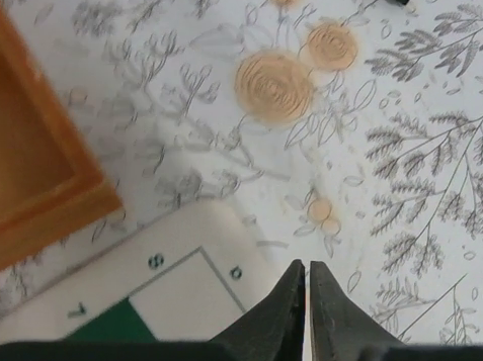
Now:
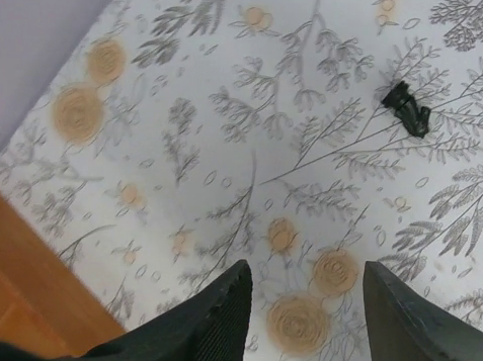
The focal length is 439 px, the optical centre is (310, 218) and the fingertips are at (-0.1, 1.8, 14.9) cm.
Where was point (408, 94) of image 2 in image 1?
out of view
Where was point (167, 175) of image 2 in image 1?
out of view
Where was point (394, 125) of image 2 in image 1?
out of view
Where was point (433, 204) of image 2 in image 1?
[438, 22]
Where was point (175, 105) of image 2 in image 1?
out of view
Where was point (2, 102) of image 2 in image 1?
out of view
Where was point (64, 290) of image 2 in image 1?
out of view
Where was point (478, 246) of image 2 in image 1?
[467, 72]
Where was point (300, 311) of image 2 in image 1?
[282, 73]
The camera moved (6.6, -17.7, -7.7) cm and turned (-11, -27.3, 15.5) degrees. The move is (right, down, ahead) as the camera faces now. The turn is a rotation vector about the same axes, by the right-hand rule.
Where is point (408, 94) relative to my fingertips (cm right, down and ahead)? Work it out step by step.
Same point in image 1: out of view, so can't triangulate
Depth by eye ≈ 24.5 cm
Right of the camera = (x − centre x) × depth ÷ focal length = (408 − 310) × 24.5 ÷ 439 = 5.5 cm
Down from the camera = (y − centre y) × depth ÷ focal length = (94 − 218) × 24.5 ÷ 439 = -6.9 cm
Offset = (right, down, depth) − fingertips = (5.5, -6.9, 24.5) − (-0.1, 1.8, 14.9) = (5.6, -8.7, 9.6) cm
Would the fingertips close on that exact spot? no
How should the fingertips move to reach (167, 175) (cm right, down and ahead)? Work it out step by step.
Same point in image 1: out of view, so can't triangulate
Depth by eye ≈ 28.2 cm
Right of the camera = (x − centre x) × depth ÷ focal length = (167 − 310) × 28.2 ÷ 439 = -9.2 cm
Down from the camera = (y − centre y) × depth ÷ focal length = (175 − 218) × 28.2 ÷ 439 = -2.8 cm
Offset = (right, down, depth) − fingertips = (-9.2, -2.8, 28.2) − (-0.1, 1.8, 14.9) = (-9.1, -4.6, 13.3) cm
Would the fingertips close on that exact spot? no
